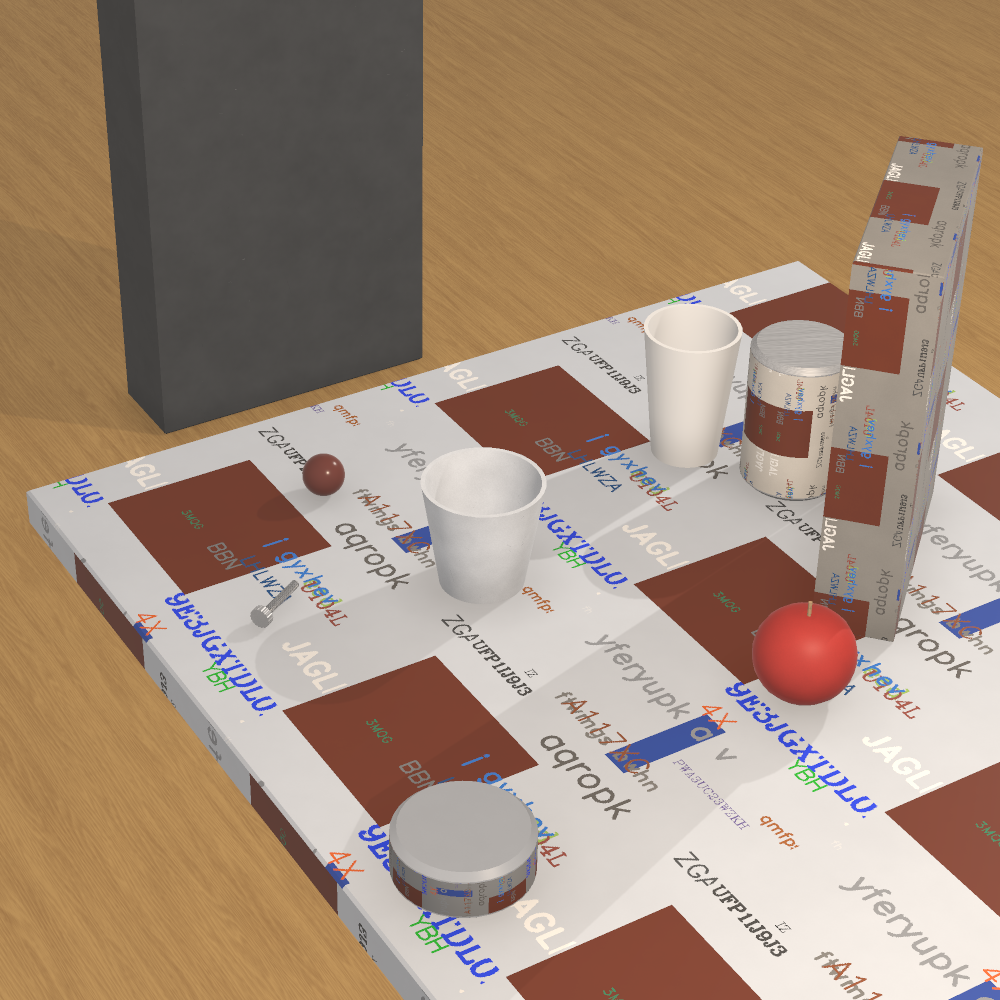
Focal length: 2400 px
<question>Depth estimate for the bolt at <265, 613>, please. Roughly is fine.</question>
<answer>5 feet</answer>
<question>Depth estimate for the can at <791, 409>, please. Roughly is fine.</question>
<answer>5 feet</answer>
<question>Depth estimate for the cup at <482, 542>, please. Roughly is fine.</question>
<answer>5 feet</answer>
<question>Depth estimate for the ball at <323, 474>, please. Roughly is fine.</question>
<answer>5 feet</answer>
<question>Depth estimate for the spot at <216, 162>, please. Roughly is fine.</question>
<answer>10 feet</answer>
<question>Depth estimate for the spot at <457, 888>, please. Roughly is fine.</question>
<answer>4 feet</answer>
